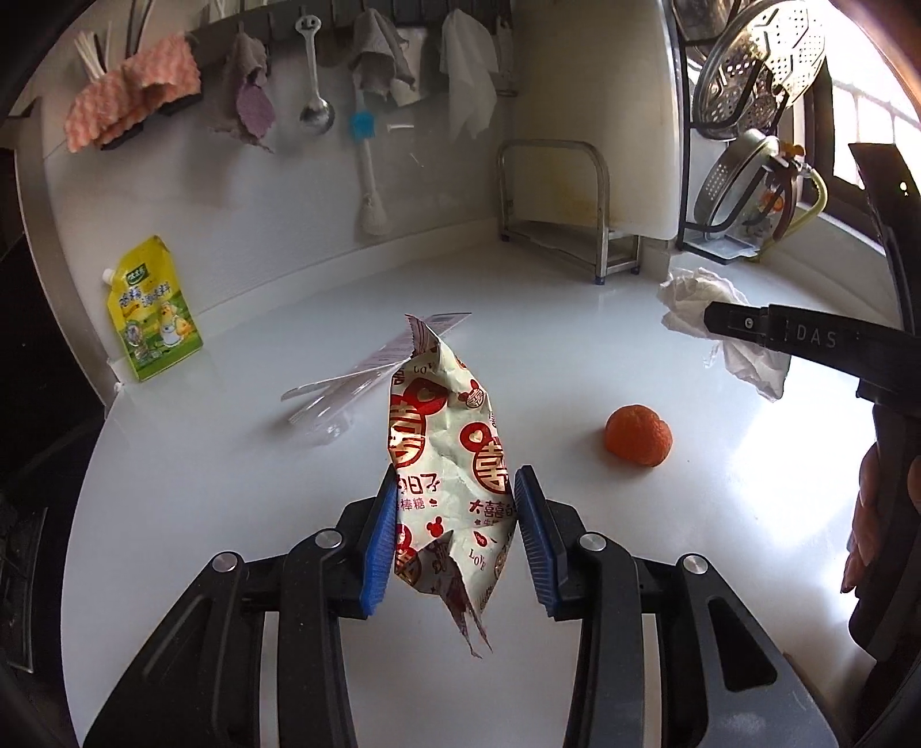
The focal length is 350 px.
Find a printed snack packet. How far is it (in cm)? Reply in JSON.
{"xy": [455, 510], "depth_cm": 10.7}
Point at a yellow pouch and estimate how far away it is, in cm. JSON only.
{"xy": [171, 339], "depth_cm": 35.4}
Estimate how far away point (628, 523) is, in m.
0.168
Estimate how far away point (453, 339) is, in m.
0.324
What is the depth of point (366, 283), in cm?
45.8
